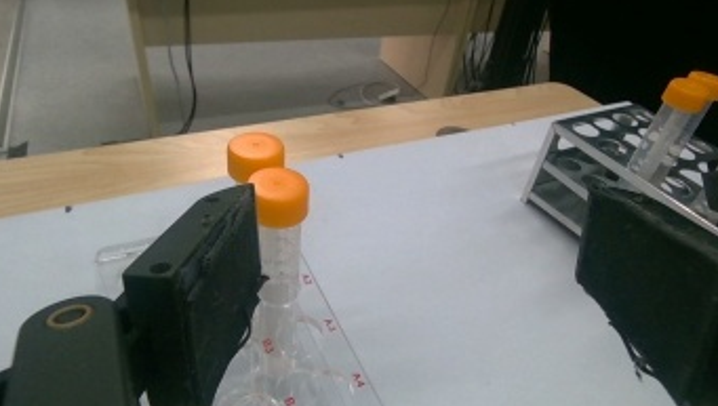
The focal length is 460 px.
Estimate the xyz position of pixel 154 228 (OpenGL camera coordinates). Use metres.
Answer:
(-0.132, -0.016, -0.300)

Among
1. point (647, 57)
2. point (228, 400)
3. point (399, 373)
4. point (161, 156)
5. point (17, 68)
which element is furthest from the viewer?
point (17, 68)

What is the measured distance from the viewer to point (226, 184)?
0.345 metres

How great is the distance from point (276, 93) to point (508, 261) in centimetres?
179.7

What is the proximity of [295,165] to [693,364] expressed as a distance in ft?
1.065

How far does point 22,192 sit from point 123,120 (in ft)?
4.920

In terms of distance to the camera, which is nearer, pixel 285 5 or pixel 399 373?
pixel 399 373

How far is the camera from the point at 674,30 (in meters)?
1.029

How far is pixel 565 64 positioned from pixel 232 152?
144.9 cm

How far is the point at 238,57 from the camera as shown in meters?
2.213

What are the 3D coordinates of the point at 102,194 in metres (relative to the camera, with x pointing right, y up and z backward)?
(-0.194, 0.006, -0.350)

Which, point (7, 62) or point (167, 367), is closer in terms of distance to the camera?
point (167, 367)

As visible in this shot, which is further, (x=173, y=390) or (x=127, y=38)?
(x=127, y=38)

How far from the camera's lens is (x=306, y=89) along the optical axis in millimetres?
2031

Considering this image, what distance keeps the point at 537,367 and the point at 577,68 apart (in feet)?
4.303

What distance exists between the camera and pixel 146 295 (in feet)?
0.215

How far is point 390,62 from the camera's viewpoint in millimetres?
2296

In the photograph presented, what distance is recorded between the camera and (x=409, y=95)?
2077 millimetres

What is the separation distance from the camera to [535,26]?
4.615 feet

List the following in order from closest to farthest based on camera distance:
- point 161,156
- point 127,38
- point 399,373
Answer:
point 399,373
point 161,156
point 127,38

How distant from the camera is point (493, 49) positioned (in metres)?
1.479

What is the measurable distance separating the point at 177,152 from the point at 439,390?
297 millimetres

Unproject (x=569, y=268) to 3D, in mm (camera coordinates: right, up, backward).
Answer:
(147, -46, -313)
